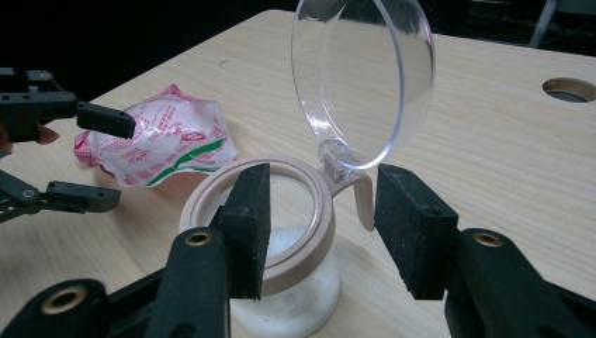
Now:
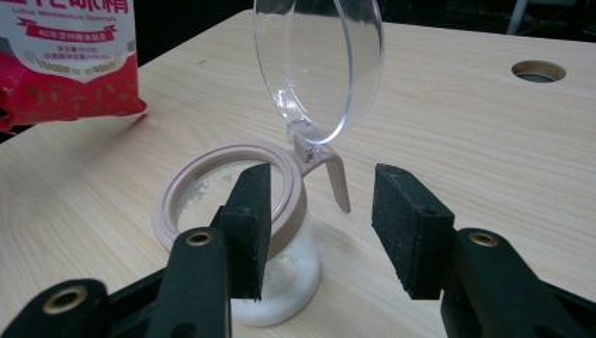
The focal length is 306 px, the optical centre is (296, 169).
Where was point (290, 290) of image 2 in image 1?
[311, 310]
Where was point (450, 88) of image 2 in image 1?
[477, 103]
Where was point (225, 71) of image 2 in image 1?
[246, 73]
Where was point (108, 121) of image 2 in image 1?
hidden
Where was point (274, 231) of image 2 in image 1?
[305, 256]
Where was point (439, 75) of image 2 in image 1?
[465, 89]
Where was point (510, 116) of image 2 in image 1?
[540, 136]
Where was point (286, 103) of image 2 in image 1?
[319, 122]
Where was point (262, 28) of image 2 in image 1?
[300, 45]
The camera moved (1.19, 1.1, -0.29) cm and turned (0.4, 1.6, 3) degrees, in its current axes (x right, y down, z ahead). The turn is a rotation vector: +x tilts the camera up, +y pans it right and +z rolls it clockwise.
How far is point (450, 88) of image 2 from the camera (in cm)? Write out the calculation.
In image 1: (477, 103)
Lens distortion: small
With the camera's turn undone = (477, 103) rotated by (-0.4, -1.6, -3) degrees = (462, 97)
Parallax in x = 462 - 450 = 12 px
Pixels from centre = 462 - 296 = 166 px
Depth = (focal length × move right - pixels from centre × move ahead) / parallax = (306 × 1.19 - 166 × (-0.29)) / 12 = (364.14 - (-48.14)) / 12 = 412.28 / 12 = 34.4 cm
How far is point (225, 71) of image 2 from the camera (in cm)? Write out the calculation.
In image 1: (246, 73)
Lens distortion: small
With the camera's turn undone = (246, 73) rotated by (-0.4, -1.6, -3) degrees = (232, 78)
Parallax in x = 232 - 225 = 7 px, too small to triangulate
Depth ≈ 46.1 cm
